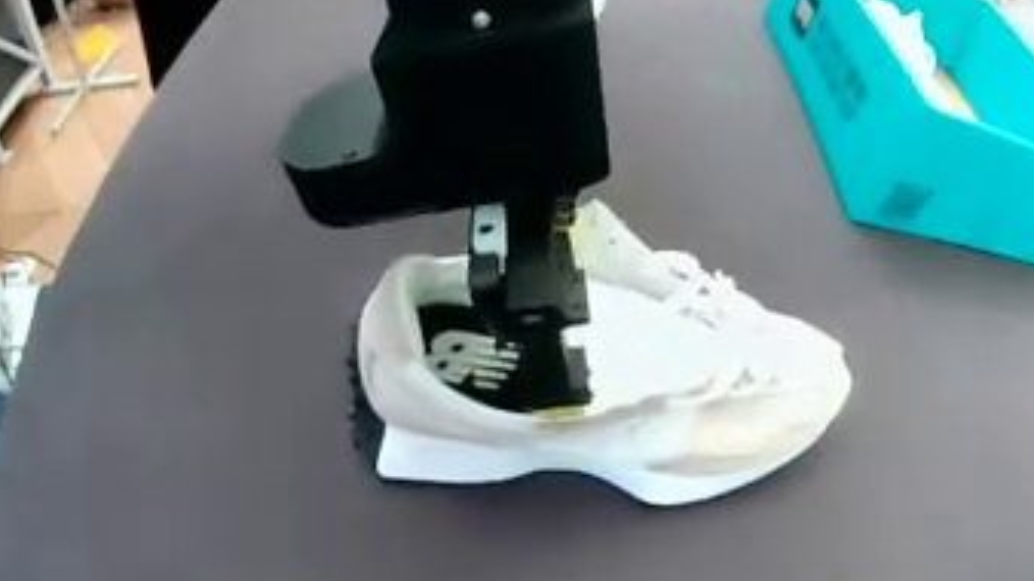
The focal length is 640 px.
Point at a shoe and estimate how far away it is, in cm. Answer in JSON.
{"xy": [720, 389], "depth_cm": 31.6}
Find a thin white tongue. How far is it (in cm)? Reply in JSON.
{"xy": [643, 350], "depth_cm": 31.6}
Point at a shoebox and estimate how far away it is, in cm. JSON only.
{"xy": [1004, 169], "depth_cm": 44.5}
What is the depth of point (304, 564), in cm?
31.6
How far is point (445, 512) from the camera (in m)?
0.345
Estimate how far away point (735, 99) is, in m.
0.579
